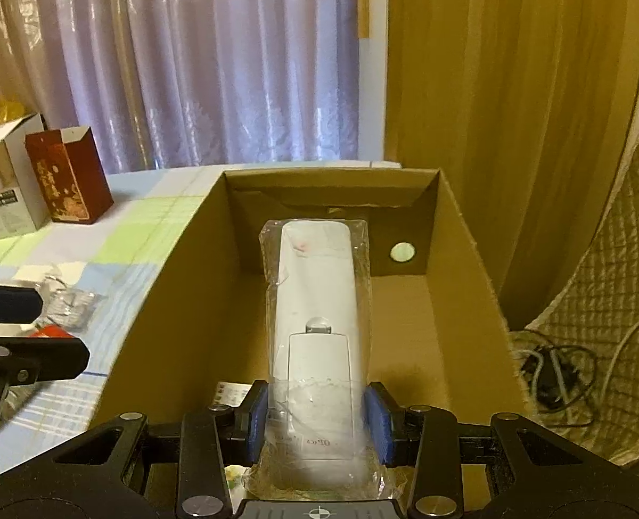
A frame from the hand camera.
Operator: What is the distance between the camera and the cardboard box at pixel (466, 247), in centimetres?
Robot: 26.7
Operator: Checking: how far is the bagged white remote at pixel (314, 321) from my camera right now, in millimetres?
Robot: 160
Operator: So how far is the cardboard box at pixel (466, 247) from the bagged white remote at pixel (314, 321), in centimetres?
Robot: 15.3
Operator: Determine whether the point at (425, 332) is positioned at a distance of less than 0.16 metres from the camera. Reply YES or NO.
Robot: NO
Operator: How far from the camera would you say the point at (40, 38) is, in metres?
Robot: 1.161
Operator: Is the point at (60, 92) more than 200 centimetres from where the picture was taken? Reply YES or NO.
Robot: NO
